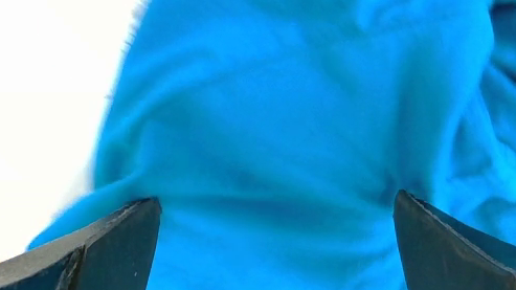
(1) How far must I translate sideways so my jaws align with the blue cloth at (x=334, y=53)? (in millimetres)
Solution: Right by 19 millimeters.
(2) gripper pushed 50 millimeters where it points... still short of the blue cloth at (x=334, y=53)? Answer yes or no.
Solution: No.
